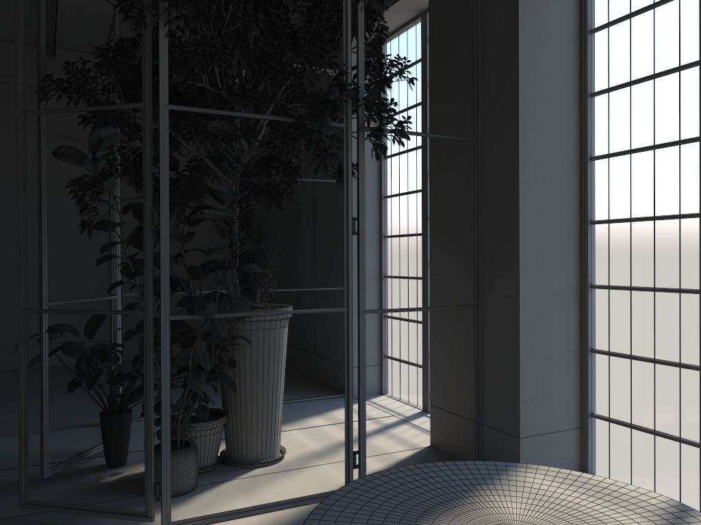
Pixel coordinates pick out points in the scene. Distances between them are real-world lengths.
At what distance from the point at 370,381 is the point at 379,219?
1.72m

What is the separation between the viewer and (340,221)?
656 centimetres

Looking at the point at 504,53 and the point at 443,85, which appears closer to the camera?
the point at 504,53

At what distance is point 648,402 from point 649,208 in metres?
1.16

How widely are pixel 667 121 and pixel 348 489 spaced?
2.71 m

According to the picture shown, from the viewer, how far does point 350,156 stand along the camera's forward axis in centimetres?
368

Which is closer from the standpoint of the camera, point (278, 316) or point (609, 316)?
point (609, 316)

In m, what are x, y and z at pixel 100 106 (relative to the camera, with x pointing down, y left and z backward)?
(-0.83, 1.34, -3.25)

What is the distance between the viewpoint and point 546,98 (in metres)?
3.89

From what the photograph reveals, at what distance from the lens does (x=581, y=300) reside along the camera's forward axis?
159 inches

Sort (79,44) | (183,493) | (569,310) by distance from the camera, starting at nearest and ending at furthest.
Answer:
(183,493)
(569,310)
(79,44)

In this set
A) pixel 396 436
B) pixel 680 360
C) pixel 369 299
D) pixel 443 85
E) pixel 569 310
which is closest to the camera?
pixel 680 360

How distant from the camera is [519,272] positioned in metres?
3.79

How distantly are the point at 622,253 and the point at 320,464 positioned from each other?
2.45 metres

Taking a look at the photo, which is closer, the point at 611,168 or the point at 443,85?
the point at 611,168

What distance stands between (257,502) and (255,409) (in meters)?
0.75

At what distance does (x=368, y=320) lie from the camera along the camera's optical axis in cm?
640

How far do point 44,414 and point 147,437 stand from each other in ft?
3.55

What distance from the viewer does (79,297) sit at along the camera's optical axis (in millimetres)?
8373

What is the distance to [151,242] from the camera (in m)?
3.19

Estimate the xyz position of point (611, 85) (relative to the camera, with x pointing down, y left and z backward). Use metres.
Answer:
(-1.12, -1.66, -3.85)

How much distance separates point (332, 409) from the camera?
580 centimetres

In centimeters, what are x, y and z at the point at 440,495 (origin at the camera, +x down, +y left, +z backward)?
(105, -41, -273)
